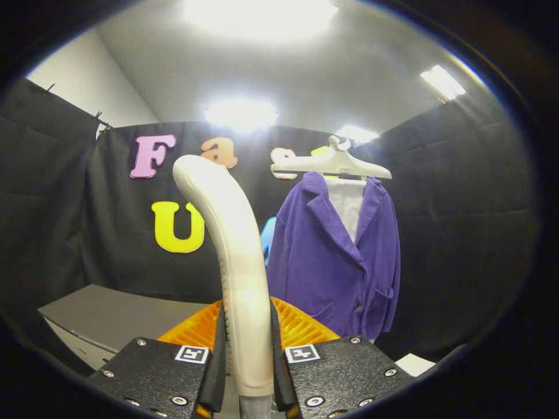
distance the point at [153, 267] to the point at [409, 238] (cm)	112.5
range the point at [308, 342] to the point at [256, 286] (cm)	5.3
the point at [145, 262] depth (cm)	66.3
the point at [216, 122] distance from viewpoint (cm)	90.1
